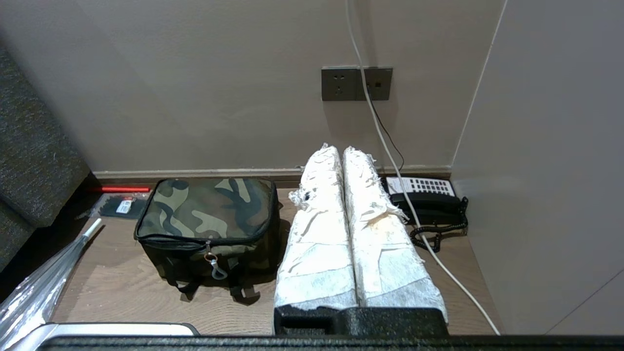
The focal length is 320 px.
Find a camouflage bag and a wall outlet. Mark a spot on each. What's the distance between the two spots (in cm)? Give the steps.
Camouflage bag: pixel (206, 230), depth ~ 72.4 cm
Wall outlet: pixel (341, 78), depth ~ 78.8 cm
Gap in the image plane ~ 48.6 cm
Depth gap = 78.8 - 72.4 = 6.4 cm
Distance = sqrt(gap in the image plane**2 + depth gap**2) = sqrt(48.6**2 + 6.4**2) = 49.0 cm
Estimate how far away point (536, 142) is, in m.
0.577
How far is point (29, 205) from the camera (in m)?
0.782
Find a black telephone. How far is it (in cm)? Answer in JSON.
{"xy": [440, 207], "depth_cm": 88.6}
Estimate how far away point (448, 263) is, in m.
0.822
